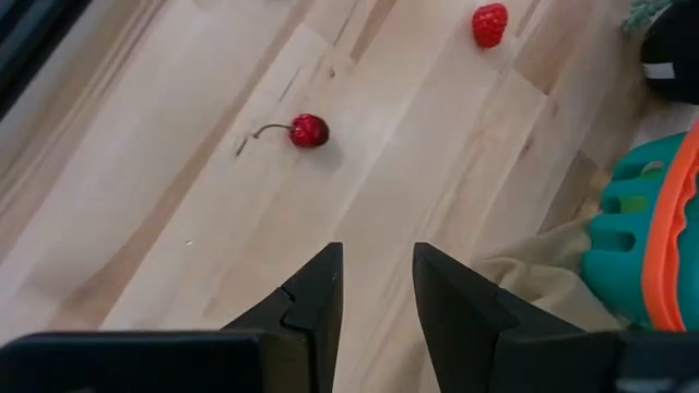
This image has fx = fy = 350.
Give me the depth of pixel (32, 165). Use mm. about 183 millimetres
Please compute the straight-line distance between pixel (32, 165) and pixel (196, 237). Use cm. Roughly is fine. about 9 centimetres
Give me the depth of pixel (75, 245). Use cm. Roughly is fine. about 19 centimetres
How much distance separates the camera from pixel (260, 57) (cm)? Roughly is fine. about 21 centimetres
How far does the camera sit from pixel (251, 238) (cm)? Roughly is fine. about 21 centimetres
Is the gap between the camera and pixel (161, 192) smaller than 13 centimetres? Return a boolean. false
